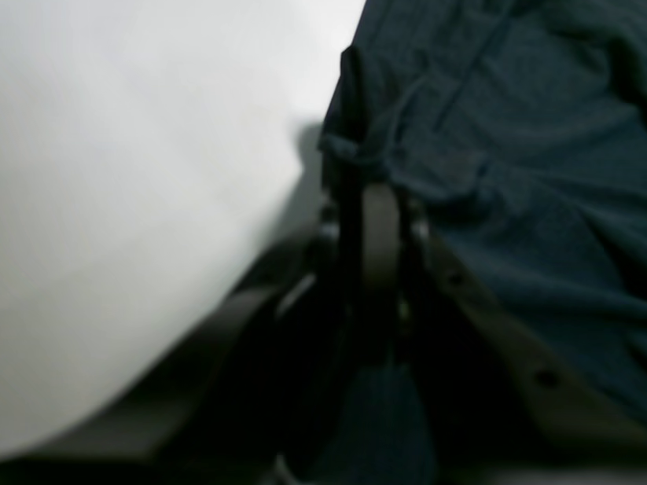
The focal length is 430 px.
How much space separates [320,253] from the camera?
97 mm

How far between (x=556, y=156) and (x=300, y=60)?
0.518ft

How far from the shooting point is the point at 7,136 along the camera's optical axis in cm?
20.5

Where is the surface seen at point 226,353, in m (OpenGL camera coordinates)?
(-0.015, -0.017, -0.068)

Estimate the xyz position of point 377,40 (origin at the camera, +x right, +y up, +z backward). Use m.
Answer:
(0.033, 0.120, -0.250)

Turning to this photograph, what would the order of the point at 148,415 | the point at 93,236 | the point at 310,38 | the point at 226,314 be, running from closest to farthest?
the point at 148,415
the point at 226,314
the point at 93,236
the point at 310,38

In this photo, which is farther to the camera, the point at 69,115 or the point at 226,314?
the point at 69,115

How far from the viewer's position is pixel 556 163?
0.782ft

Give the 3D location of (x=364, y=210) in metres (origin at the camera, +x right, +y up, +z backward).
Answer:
(0.011, 0.008, -0.108)

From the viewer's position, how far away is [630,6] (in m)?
0.290

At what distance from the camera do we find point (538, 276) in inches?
8.36

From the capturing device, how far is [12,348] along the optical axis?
185 mm

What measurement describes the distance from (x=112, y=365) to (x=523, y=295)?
191 millimetres

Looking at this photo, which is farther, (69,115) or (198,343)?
(69,115)

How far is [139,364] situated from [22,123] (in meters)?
0.124

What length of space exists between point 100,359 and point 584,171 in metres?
0.269

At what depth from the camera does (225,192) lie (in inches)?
8.45

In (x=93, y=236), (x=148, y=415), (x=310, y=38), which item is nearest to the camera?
(x=148, y=415)

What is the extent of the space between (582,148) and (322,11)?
176 millimetres

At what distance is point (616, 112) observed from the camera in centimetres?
25.5

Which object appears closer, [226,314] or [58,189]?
[226,314]

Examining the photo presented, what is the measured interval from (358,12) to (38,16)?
0.546 feet

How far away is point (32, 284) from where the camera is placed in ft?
0.628
